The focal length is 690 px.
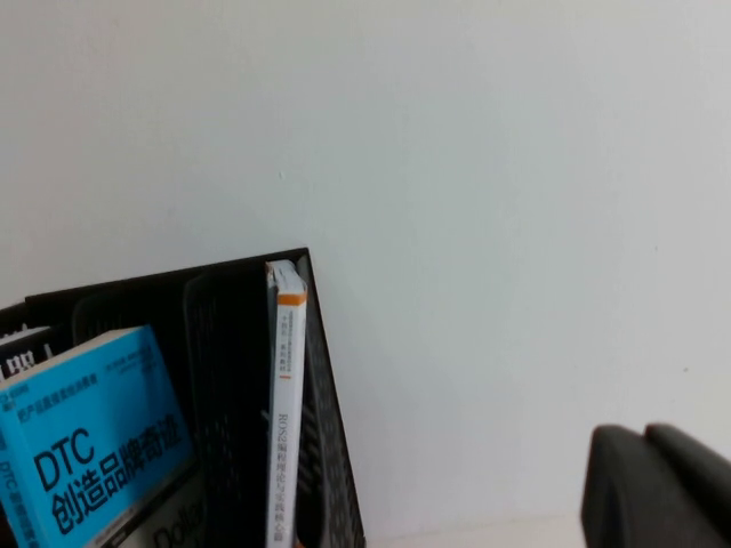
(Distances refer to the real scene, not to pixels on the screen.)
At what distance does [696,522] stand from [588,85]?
496mm

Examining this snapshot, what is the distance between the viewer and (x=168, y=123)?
1.808 feet

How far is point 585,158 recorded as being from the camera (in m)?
0.537

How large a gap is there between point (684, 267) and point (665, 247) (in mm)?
23

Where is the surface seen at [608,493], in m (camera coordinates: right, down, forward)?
(0.037, 0.031, 0.106)

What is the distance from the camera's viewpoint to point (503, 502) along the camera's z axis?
0.597 meters

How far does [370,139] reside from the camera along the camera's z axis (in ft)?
1.785

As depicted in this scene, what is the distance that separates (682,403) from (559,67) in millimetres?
288

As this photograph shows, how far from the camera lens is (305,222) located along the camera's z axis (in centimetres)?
56.0

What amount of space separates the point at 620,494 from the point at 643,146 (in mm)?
491

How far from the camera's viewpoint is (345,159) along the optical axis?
1.797ft

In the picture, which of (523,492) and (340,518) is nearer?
(340,518)

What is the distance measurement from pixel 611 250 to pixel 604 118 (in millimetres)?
102

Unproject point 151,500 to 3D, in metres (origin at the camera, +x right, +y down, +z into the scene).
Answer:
(-0.152, 0.152, 0.502)

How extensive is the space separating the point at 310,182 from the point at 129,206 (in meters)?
0.149

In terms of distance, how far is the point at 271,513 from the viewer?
411 millimetres

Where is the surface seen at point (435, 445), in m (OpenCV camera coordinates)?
(0.062, 0.134, 0.591)

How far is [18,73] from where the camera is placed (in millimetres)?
550

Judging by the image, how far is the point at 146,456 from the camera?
0.509 m
